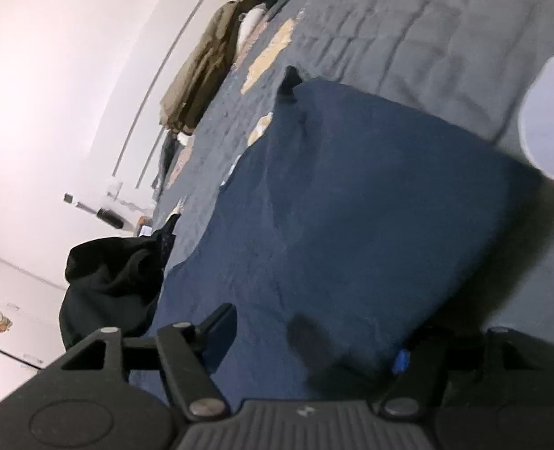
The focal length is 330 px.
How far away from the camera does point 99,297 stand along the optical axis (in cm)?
62.1

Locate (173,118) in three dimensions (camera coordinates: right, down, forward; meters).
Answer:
(-0.456, -0.463, 1.357)

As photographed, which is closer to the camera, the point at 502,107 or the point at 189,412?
the point at 189,412

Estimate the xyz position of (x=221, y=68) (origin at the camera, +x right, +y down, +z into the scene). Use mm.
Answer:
(-241, -648, 1261)

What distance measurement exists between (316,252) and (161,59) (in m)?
1.703

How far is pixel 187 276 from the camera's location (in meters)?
0.400

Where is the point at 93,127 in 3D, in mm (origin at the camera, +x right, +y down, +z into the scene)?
(-1071, -561, 1666)

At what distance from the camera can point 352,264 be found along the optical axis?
14.8 centimetres

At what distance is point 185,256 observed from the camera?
54.4cm

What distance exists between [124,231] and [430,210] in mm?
2210

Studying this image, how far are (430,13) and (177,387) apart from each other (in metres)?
0.276

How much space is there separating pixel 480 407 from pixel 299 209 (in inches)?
6.40

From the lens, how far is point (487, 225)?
9.5cm

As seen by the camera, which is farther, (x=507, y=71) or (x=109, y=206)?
(x=109, y=206)

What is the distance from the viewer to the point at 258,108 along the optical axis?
0.525m

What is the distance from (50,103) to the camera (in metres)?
1.540

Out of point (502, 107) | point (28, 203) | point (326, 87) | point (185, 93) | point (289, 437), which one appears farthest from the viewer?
point (28, 203)

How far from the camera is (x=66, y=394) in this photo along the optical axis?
51 mm

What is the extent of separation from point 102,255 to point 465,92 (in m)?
0.714

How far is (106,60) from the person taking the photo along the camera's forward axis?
1.474m

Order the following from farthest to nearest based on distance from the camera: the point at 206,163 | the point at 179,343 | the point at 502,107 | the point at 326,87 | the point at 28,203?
the point at 28,203 → the point at 206,163 → the point at 326,87 → the point at 502,107 → the point at 179,343

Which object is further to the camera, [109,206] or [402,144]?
[109,206]

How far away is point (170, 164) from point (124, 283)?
1122mm
